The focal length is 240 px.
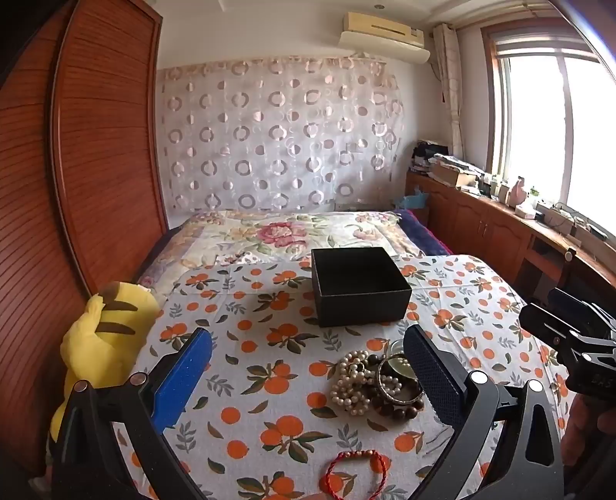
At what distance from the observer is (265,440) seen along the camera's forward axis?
0.18 meters

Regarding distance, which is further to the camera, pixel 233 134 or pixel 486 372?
pixel 233 134

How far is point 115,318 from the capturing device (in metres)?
0.40

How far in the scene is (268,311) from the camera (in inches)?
13.65

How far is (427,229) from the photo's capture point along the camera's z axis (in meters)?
1.30

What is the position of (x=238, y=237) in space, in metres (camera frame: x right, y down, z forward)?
(-0.367, -0.128, 1.211)

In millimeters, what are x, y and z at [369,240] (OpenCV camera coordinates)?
(316, -111, 1191)

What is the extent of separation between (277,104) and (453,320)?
2098 millimetres

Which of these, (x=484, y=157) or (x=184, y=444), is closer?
(x=184, y=444)

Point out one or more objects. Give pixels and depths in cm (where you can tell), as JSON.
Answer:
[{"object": "yellow plush toy", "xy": [102, 342]}, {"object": "red cord bracelet", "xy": [356, 471]}, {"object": "floral bedspread", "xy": [293, 235], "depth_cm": 123.9}, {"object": "wooden wardrobe", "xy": [77, 173]}, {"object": "open black box", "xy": [360, 290]}, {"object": "cluttered wooden counter", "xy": [512, 215]}]

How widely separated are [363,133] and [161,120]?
1.91m

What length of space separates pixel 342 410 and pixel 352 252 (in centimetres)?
25.8

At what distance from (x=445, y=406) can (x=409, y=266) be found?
0.42 metres

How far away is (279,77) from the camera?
1.60 meters

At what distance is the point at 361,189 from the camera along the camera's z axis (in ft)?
7.20

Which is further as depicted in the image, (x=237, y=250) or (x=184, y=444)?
(x=237, y=250)

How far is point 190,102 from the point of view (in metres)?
1.58

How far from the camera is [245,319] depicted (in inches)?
13.03
